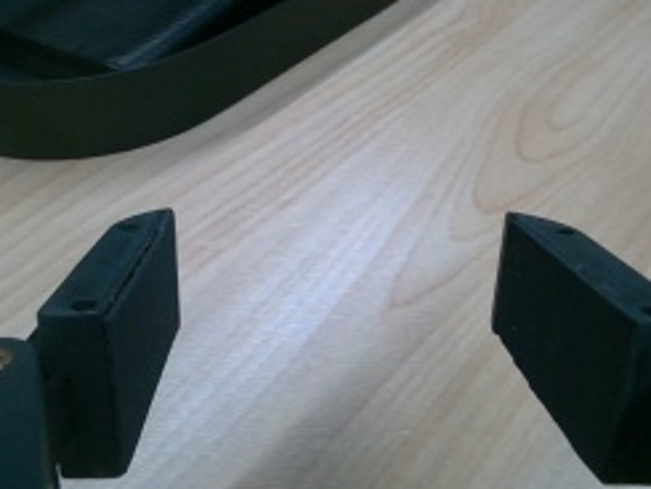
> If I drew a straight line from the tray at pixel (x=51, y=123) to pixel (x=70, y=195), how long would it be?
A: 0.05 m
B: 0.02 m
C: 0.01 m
B: 0.02 m
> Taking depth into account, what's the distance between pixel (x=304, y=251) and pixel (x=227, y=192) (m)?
0.03 m
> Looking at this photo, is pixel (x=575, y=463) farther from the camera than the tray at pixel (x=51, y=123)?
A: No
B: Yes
A: No
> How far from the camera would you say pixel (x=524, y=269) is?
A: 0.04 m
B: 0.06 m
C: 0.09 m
C: 0.09 m
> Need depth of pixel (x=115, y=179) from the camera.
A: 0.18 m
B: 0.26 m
A: 0.18 m
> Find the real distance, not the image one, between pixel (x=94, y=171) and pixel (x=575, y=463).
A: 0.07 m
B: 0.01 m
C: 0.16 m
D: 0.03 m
C: 0.16 m
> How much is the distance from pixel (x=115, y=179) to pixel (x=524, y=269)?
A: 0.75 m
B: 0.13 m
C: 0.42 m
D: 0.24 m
B: 0.13 m
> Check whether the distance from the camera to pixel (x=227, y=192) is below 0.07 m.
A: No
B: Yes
A: No
